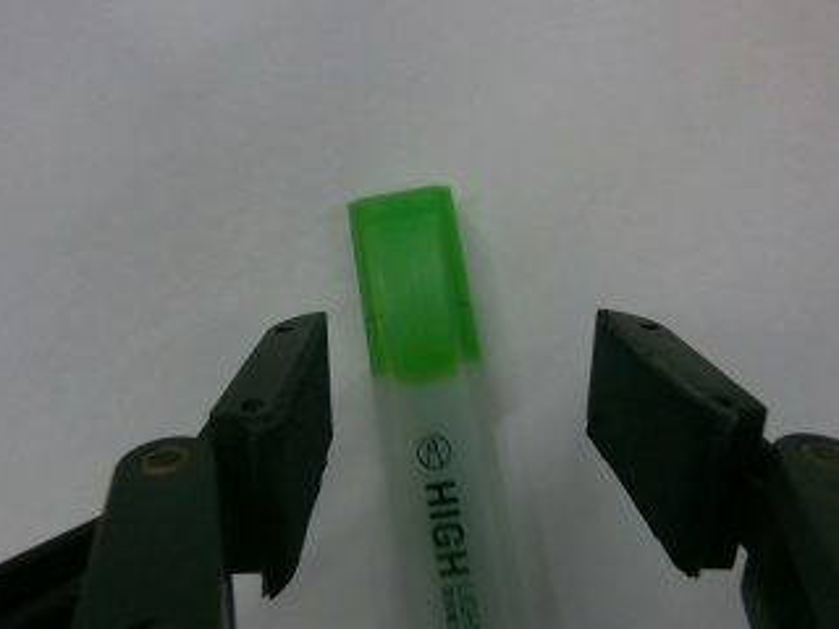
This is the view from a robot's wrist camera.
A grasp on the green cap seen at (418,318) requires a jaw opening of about 0.025 m.
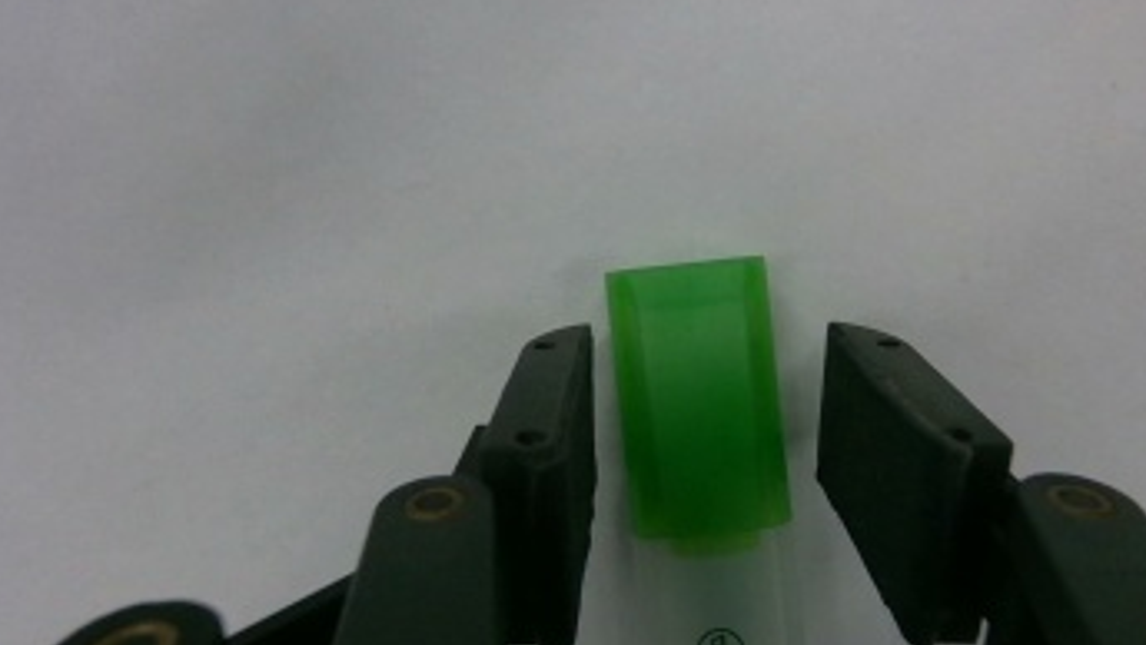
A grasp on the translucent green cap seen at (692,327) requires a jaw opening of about 0.023 m.
